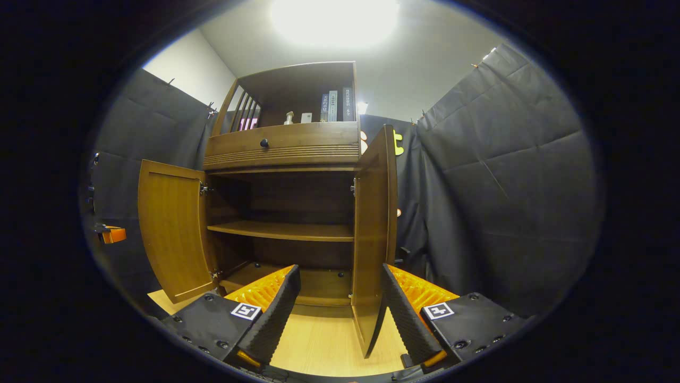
Am I right that the point at [261, 211] is closer to the camera than the round knob near [263, 142], or not?
a) Yes
b) No
b) No
For the log: distance between the round knob near [263, 142] and the point at [313, 199]?
a) 20.8 cm
b) 9.4 cm
c) 45.6 cm
c) 45.6 cm
The point at [450, 98] is how far from the camera?
a) 50.4 cm
b) 73.8 cm
b) 73.8 cm
Could you estimate how far the point at [313, 199] is from the camera?
a) 85.6 cm
b) 54.0 cm
a) 85.6 cm
quick check: the point at [341, 272] or the point at [483, 201] closer to cam?
a) the point at [483, 201]
b) the point at [341, 272]
a) the point at [483, 201]
When you look at this photo, can you tell me which of the two, the point at [374, 80] or the point at [229, 97], is positioned farther away from the camera that took it?
a) the point at [229, 97]
b) the point at [374, 80]
b) the point at [374, 80]
Find the distance between the point at [229, 97] and the point at [374, 80].
a) 126.7 cm
b) 222.8 cm
a) 126.7 cm
Find the real distance, not the image one, between the point at [483, 201] and the point at [341, 272].
a) 38.6 cm
b) 78.3 cm
b) 78.3 cm
